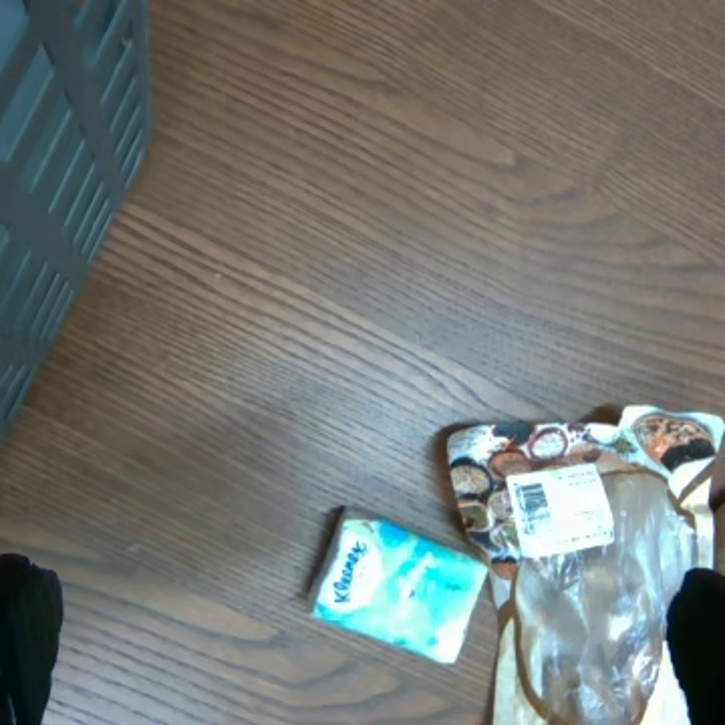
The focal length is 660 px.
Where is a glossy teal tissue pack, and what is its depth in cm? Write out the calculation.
Pixel: (397, 585)
Endpoints: (326, 560), (470, 612)
Size in the image = √((470 - 326)² + (612 - 560)²) = 153 px
Physical size ≈ 7.5 cm
Depth = focal length × physical size / size in the image = 660 × 7.5 / 153 = 32.4 cm
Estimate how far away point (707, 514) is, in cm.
35.7
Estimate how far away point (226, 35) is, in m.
0.342
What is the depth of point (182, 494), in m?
0.324
